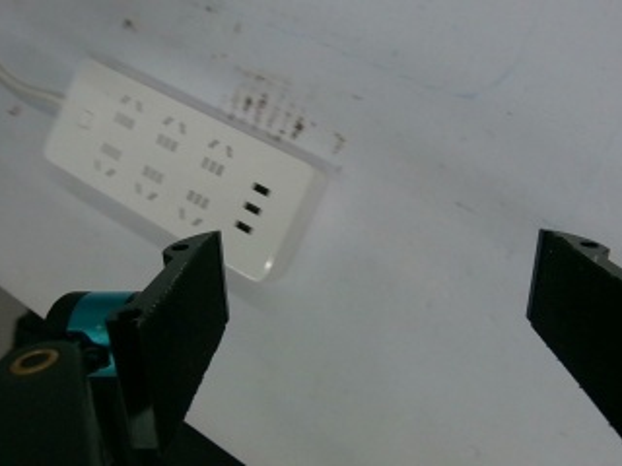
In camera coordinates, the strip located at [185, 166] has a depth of thirty centimetres.
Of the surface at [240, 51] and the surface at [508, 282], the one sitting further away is the surface at [240, 51].
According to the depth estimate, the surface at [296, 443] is thirty centimetres from the camera.
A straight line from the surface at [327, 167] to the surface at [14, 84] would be thirty centimetres long.
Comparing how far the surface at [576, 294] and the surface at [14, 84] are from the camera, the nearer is the surface at [576, 294].
